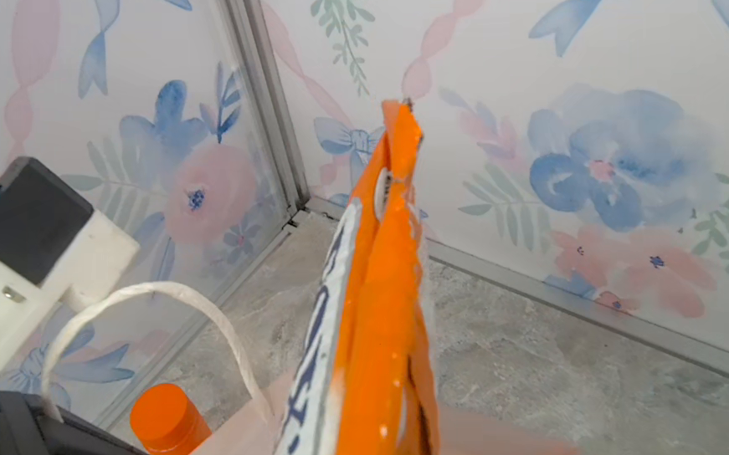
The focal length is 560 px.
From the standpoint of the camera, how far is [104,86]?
541 millimetres

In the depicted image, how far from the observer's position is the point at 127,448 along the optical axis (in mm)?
213

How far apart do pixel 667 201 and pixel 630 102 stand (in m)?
0.091

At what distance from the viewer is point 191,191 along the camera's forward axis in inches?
26.41

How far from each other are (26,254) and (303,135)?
1.935ft

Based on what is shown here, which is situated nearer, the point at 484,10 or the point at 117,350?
the point at 484,10

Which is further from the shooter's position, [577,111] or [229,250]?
[229,250]

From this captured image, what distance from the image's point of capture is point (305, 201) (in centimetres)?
80.2

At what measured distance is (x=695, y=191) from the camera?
491 mm

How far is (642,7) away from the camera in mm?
436

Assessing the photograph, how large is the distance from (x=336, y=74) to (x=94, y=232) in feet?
1.625

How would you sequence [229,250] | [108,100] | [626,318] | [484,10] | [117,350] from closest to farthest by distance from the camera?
[484,10]
[108,100]
[626,318]
[117,350]
[229,250]

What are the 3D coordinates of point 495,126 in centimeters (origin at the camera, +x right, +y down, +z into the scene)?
(12.2, -8.8, 56.6)

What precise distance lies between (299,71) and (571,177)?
1.066 feet

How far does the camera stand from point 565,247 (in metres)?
0.598

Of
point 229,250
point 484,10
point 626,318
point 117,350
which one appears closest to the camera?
point 484,10

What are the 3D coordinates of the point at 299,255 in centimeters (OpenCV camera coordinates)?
(-8.7, 3.5, 70.7)

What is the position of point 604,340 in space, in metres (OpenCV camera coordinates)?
(0.228, 0.105, 0.562)

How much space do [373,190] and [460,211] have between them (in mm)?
564

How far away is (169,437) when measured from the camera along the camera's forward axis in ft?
1.421

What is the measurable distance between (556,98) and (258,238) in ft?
1.444

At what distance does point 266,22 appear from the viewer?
0.659m

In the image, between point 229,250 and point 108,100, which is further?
point 229,250
